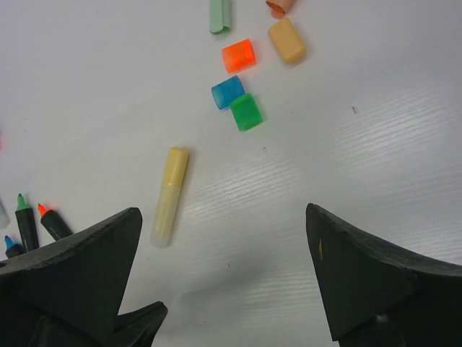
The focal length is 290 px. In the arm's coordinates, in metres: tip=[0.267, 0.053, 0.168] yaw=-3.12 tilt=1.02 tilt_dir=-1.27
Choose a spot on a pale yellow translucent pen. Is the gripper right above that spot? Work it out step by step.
Pale yellow translucent pen: pixel (177, 160)
Spot straight below the gripper: (289, 205)
Gap right in the picture ≈ -0.118 m
Gap up in the picture ≈ 0.051 m
Picture right, in the arm's axes = (cos(yaw), sin(yaw)) = (cos(-3.12), sin(-3.12)) = (-1.000, -0.022)
Picture up, in the arm's axes = (-sin(yaw), cos(yaw)) = (0.022, -1.000)
Move = gap right · picture right + gap up · picture up = -0.118 · (-1.000, -0.022) + 0.051 · (0.022, -1.000) = (0.119, -0.048) m
New position = tip + move = (0.267, 0.053) + (0.119, -0.048) = (0.386, 0.005) m
Distance to move = √(0.119² + (-0.048)²) = 0.128 m
Lined up (within 0.02 m)? 0.128 ≥ 0.02, so no
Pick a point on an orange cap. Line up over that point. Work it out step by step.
Orange cap: pixel (240, 54)
Spot straight below the gripper: (289, 205)
Gap right in the picture ≈ -0.041 m
Gap up in the picture ≈ 0.155 m
Picture right, in the arm's axes = (cos(yaw), sin(yaw)) = (cos(-3.12), sin(-3.12)) = (-1.000, -0.022)
Picture up, in the arm's axes = (-sin(yaw), cos(yaw)) = (0.022, -1.000)
Move = gap right · picture right + gap up · picture up = -0.041 · (-1.000, -0.022) + 0.155 · (0.022, -1.000) = (0.044, -0.154) m
New position = tip + move = (0.267, 0.053) + (0.044, -0.154) = (0.311, -0.101) m
Distance to move = √(0.044² + (-0.154)²) = 0.160 m
Lined up before moving (within 0.02 m)? 0.160 ≥ 0.02, so no
